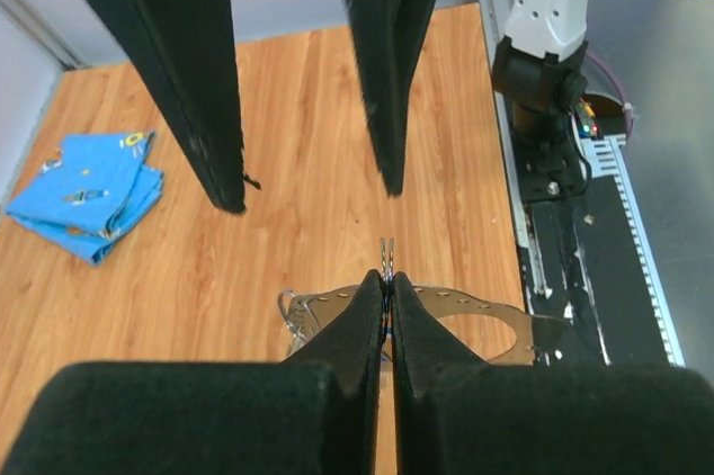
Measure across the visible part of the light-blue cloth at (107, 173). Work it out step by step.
True size ~ 18.8 cm
Opposite edges: (51, 240), (142, 132)
Apparent size = sqrt((142 - 51)**2 + (240 - 132)**2) = 141 px
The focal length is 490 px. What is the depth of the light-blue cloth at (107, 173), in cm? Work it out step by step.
Depth = focal length * true size / apparent size = 490 * 18.8 / 141 = 65.3 cm
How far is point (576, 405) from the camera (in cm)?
3.3
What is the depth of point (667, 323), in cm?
45.7
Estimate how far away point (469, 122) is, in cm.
61.6
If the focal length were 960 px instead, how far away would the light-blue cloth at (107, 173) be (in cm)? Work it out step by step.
Depth = focal length * true size / apparent size = 960 * 18.8 / 141 = 128.0 cm
